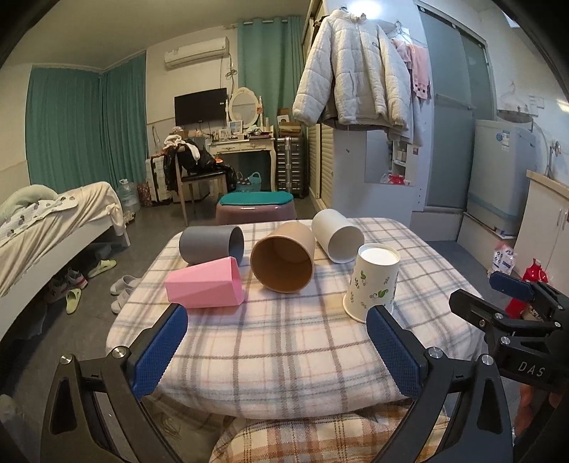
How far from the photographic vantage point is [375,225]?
0.512 meters

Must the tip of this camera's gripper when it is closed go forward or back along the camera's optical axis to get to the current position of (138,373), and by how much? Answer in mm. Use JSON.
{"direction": "back", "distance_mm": 74}

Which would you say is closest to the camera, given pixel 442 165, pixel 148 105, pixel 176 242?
pixel 176 242

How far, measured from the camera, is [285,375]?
0.195m

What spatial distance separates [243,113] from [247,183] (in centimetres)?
109.3

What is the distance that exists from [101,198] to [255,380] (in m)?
1.683

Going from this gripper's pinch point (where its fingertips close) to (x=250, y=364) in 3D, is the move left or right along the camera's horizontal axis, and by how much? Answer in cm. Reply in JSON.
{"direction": "left", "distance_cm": 2.7}

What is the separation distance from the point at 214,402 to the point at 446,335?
28.9 centimetres

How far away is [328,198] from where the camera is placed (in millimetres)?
1797

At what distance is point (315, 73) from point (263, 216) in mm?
755

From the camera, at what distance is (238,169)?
103.67 inches

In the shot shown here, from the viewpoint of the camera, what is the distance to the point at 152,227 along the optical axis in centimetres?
195.2

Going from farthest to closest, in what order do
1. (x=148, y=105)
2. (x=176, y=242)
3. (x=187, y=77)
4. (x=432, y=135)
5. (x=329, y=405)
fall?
(x=148, y=105) → (x=187, y=77) → (x=432, y=135) → (x=176, y=242) → (x=329, y=405)

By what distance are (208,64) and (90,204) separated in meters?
2.352

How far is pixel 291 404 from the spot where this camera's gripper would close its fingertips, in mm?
132

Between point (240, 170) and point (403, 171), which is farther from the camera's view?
point (240, 170)

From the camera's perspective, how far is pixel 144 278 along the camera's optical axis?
349 mm

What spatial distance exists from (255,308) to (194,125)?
2938mm

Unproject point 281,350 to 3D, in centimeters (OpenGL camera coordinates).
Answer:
(0.6, -11.8, -22.3)

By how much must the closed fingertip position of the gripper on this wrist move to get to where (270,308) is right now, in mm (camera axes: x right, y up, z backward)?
(-8, -52, -154)

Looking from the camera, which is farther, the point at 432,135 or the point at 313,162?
the point at 313,162

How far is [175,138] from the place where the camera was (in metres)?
1.685

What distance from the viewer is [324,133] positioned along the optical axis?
1732 mm

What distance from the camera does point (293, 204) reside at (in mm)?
905

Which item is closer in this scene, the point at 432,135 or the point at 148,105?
the point at 432,135

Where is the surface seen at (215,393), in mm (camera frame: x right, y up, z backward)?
(-62, -153, -181)

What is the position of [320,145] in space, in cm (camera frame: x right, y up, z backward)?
(41.5, 91.6, -187.8)
